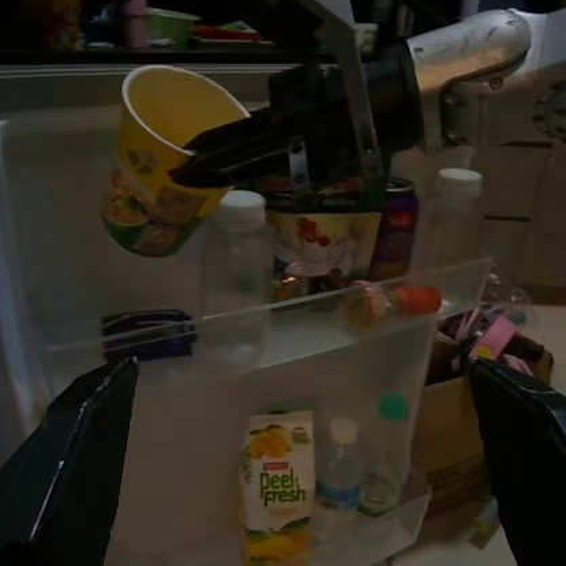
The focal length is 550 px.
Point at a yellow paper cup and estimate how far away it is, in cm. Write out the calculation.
Location: (153, 213)
Endpoints: (143, 254), (193, 72)
Apparent size = sqrt((193 - 143)**2 + (254 - 72)**2) = 189 px
Physical size ~ 12.5 cm
Depth = focal length * physical size / apparent size = 550 * 12.5 / 189 = 36.4 cm
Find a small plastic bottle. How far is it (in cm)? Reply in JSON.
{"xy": [389, 453], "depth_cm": 61.8}
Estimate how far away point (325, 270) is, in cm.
48.5
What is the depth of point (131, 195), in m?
0.34
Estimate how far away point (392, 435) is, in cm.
61.4
